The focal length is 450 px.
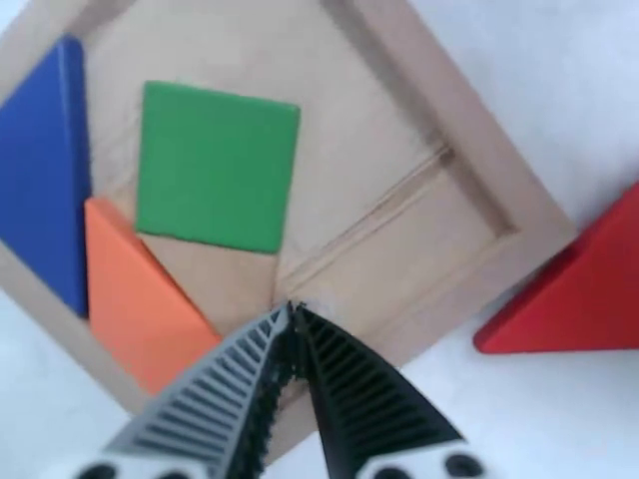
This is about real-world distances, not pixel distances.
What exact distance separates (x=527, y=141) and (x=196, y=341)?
3.89 inches

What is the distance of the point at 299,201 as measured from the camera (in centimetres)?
11.6

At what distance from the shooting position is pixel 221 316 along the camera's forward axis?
12.1 centimetres

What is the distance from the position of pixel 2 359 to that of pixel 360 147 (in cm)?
12.0

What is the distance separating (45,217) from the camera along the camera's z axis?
113mm

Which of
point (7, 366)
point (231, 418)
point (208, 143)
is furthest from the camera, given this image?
point (7, 366)

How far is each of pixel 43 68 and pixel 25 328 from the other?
7.2 cm

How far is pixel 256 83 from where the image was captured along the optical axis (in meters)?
0.110

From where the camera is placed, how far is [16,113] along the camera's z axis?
0.108m

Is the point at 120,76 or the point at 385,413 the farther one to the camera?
the point at 120,76

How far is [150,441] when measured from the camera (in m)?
0.081

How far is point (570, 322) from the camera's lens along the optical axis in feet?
0.370

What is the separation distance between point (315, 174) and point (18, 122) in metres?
0.072

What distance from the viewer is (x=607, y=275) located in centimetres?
11.0

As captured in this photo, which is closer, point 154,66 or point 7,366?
point 154,66

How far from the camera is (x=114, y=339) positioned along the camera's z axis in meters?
0.122

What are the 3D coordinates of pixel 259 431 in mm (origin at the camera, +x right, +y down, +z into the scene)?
(-12, 38, 91)

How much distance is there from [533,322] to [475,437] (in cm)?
3.9

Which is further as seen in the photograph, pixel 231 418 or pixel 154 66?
pixel 154 66

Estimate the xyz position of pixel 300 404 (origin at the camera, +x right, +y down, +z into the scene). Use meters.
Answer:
(-0.005, 0.045, 0.124)

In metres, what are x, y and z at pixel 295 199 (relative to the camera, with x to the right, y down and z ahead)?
(-0.006, -0.011, 0.116)

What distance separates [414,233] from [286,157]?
3.8 cm

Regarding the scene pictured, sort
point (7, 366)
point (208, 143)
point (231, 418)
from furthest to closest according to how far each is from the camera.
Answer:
point (7, 366)
point (208, 143)
point (231, 418)
